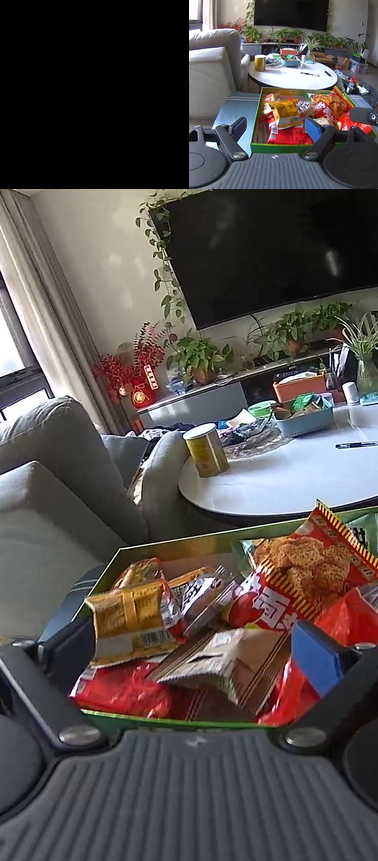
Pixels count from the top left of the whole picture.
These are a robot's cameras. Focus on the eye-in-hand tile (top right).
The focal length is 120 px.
Query: What's the camera depth reading for the green box near 258,107? Round it. Spell it out.
Result: Twenty-nine centimetres.
Query: In terms of depth, which comes first from the camera: the small round-cake packet near 305,106 or the round white table near 291,77?
Result: The small round-cake packet.
Query: Which of the grey sofa near 189,72 or the yellow packet near 285,113 is the shorter distance from the camera?
Result: The yellow packet.
Query: Please work out how wide the yellow can near 260,63 is. Round it. Spell it out.
Result: Eight centimetres.
Query: What is the depth value of the yellow can near 260,63? Round it. Spell it out.
Result: Ninety centimetres.
Query: Who's farther from the camera here, the red noodle-snack bag near 331,106 or the blue striped cushion near 240,105?
Result: The blue striped cushion.
